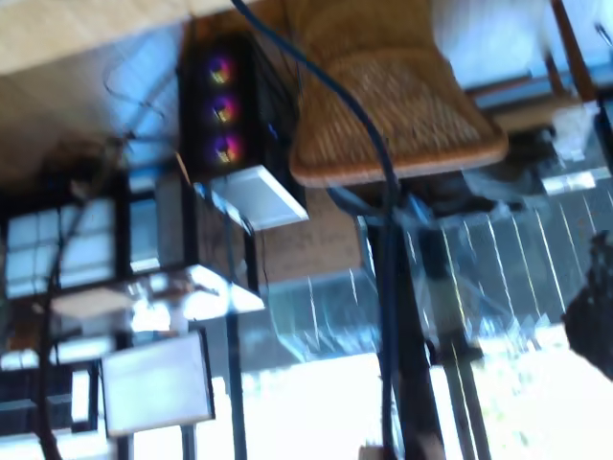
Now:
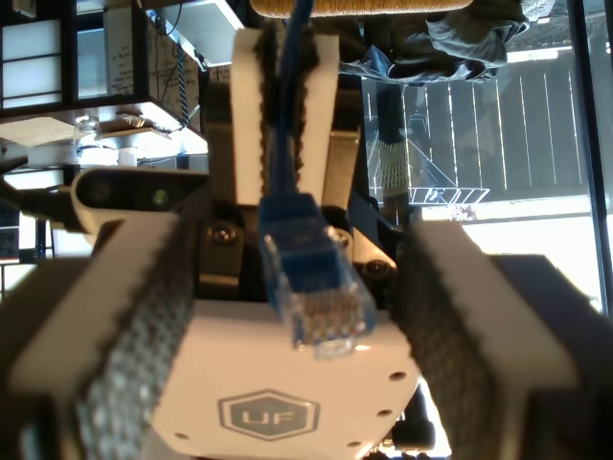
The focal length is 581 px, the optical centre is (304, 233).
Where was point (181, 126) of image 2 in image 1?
[230, 285]
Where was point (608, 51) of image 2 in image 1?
out of view
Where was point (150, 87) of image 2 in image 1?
[200, 252]
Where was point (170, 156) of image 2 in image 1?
[220, 316]
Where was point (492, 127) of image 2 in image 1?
[540, 255]
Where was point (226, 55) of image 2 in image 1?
[269, 217]
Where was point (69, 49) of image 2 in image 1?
[123, 224]
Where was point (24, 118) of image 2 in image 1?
[79, 293]
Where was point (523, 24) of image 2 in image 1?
[556, 158]
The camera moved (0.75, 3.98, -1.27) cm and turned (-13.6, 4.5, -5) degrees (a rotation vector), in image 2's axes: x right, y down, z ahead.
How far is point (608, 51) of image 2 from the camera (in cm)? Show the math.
Match in image 1: out of view, so can't triangulate
Depth by eye ≈ 233.5 cm
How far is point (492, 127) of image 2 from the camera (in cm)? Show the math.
Match in image 1: (540, 255)
Lens distortion: small
Without the rotation = (540, 255) rotated by (13.6, -4.5, 5) degrees = (495, 135)
Shift in y = 135 - 127 = 8 px, too small to triangulate
Depth by eye ≈ 257.7 cm
